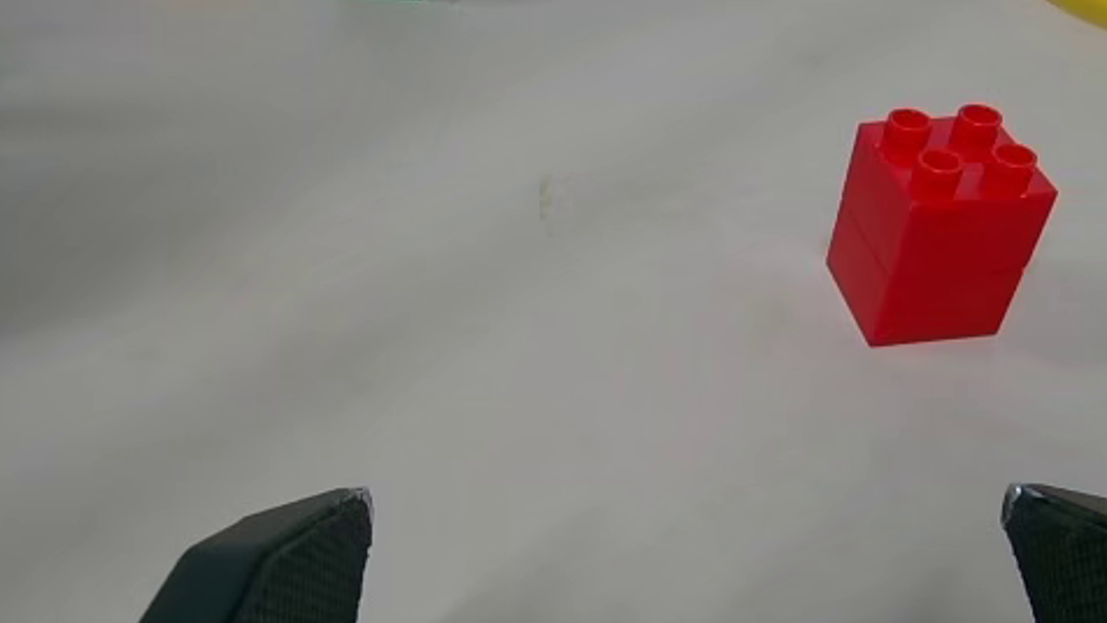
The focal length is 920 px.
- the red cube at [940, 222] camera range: 7 in
